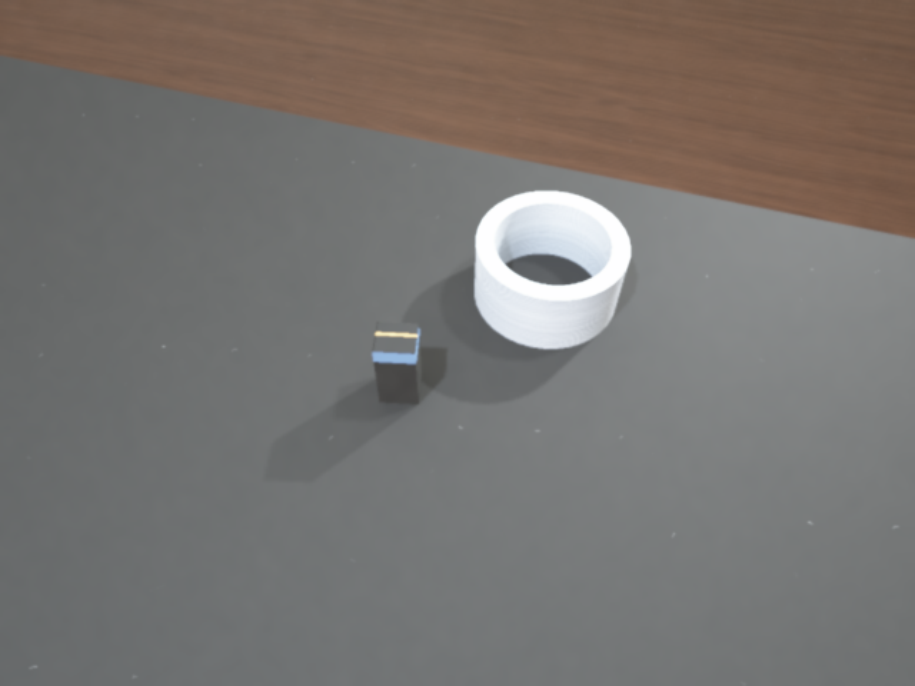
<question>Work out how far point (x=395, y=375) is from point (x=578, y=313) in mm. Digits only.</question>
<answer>119</answer>
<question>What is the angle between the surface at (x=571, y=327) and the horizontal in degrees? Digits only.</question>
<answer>90</answer>
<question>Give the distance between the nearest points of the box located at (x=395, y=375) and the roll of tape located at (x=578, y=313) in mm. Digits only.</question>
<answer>60</answer>
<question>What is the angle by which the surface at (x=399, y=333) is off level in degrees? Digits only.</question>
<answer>0</answer>
